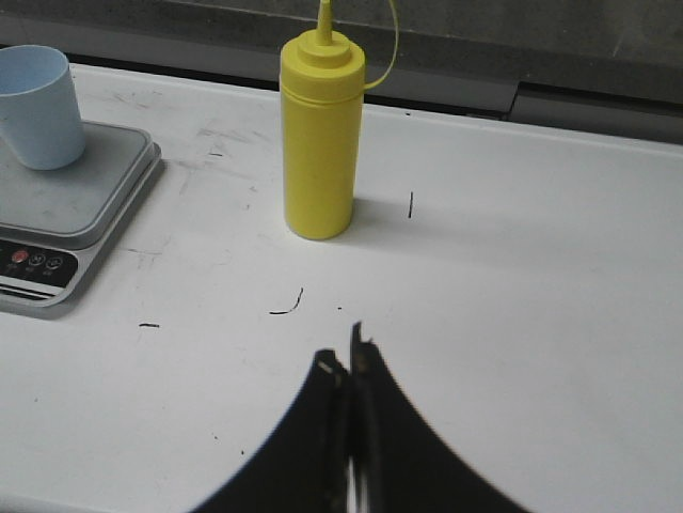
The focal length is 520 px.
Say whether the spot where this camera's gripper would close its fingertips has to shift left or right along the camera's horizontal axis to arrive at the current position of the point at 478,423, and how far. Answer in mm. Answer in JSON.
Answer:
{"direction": "right", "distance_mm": 94}

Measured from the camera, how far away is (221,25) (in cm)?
58.0

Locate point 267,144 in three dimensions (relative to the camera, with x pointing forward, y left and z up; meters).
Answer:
(0.567, 0.076, 0.107)

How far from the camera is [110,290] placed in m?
0.427

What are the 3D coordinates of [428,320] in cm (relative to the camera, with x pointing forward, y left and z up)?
(42.4, -7.3, -6.1)

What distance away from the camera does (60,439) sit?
1.130ft

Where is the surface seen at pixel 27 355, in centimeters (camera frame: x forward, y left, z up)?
(38.4, 22.5, -8.0)

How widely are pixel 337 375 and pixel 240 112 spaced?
21.53 inches

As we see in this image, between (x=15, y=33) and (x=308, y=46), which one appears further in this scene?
(x=15, y=33)

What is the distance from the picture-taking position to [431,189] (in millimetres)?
534

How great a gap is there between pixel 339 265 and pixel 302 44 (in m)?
0.185

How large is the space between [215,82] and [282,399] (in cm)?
42.8

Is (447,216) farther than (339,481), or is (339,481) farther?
(447,216)

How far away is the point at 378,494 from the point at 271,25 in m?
0.578

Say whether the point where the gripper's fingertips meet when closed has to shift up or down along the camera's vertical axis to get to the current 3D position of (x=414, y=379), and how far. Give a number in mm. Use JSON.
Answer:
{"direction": "down", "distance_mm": 68}

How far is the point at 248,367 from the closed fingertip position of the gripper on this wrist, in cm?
28.5

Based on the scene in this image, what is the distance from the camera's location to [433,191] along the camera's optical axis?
0.532 meters

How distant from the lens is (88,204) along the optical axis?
0.441m

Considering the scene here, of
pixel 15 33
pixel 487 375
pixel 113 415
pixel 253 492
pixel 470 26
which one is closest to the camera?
pixel 253 492

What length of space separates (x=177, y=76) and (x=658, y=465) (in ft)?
2.033

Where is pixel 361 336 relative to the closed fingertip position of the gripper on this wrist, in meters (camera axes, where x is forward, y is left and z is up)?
(0.287, -0.015, -0.039)

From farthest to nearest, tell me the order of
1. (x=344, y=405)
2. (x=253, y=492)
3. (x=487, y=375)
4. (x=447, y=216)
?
(x=447, y=216)
(x=487, y=375)
(x=344, y=405)
(x=253, y=492)

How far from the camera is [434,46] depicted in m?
0.565

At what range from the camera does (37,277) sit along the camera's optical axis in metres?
0.406

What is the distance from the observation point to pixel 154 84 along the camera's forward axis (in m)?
0.631

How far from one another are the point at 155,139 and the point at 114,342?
9.88 inches

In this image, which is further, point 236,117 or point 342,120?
point 236,117
